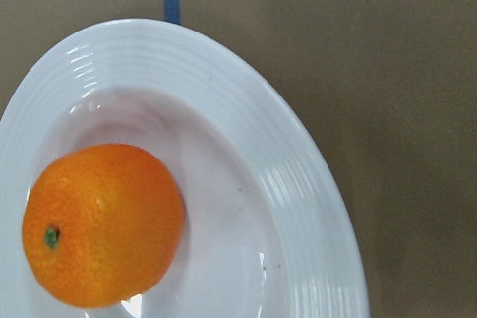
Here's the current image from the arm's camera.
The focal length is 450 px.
Looking at the orange, how wide is it? Tell me briefly.
It measures about 7.2 cm.
please estimate depth for the plate at pixel (x=267, y=263)
Tell me briefly.
I'd say 19.3 cm.
